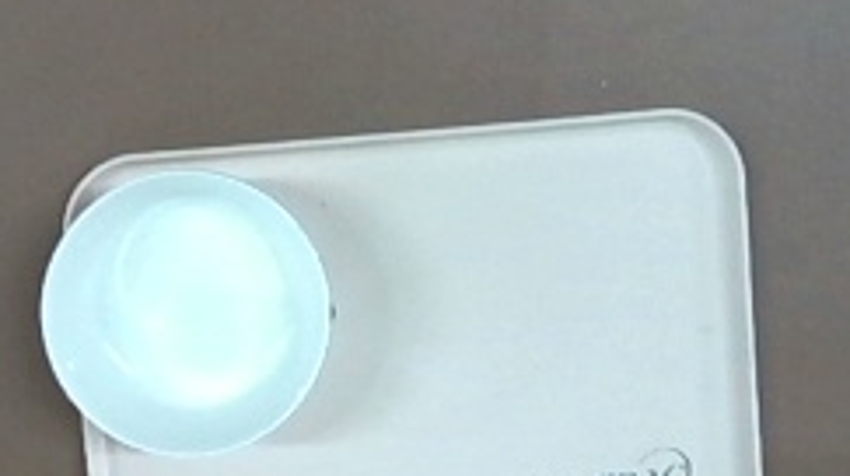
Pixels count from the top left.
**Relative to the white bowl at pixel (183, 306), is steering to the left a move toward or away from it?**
Toward.

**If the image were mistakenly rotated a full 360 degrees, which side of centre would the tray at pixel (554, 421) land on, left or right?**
Right.

